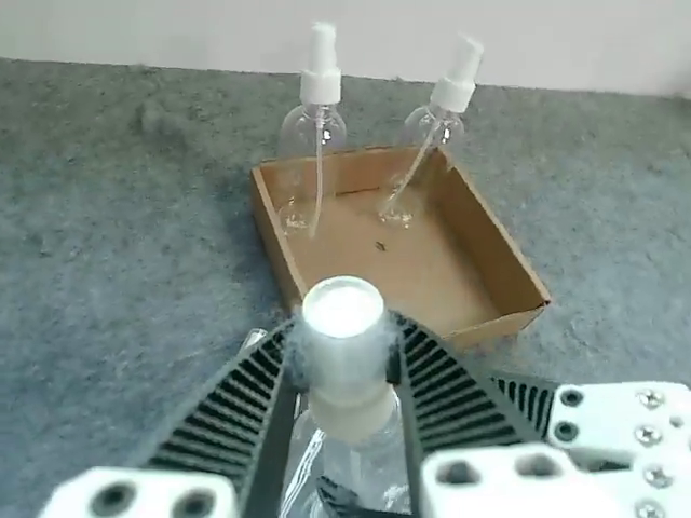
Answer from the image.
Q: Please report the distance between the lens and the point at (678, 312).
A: I'd say 33.9 cm.
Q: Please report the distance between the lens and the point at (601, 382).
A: I'd say 30.1 cm.
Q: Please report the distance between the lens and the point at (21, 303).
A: I'd say 27.4 cm.
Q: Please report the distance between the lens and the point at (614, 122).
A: I'd say 44.9 cm.
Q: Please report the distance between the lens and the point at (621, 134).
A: I'd say 44.1 cm.
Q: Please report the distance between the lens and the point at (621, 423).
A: I'd say 11.4 cm.
